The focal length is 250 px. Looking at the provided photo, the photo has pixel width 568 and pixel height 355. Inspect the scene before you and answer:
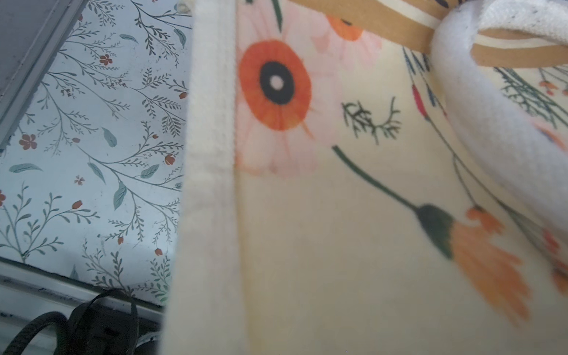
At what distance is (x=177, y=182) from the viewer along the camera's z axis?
302 millimetres

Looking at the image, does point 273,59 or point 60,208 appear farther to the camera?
point 60,208

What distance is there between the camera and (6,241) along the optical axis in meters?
0.27

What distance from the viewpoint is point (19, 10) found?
297mm

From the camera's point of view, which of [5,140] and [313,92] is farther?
[5,140]

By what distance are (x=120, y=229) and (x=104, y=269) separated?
0.140 feet

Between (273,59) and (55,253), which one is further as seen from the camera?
(55,253)

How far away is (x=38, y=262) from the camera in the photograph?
0.889ft

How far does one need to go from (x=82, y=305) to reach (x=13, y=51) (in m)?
0.31

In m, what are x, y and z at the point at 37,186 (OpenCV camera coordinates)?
(-0.275, 0.009, 0.276)

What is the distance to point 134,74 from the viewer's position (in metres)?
0.30

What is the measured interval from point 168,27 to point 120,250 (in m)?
0.27

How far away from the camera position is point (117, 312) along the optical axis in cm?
27.5

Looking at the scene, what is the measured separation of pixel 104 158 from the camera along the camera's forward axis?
290 millimetres

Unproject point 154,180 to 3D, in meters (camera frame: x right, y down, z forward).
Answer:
(-0.155, 0.003, 0.297)

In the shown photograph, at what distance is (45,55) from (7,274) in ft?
0.79

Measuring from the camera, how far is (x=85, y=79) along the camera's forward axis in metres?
0.29

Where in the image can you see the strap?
(511, 154)
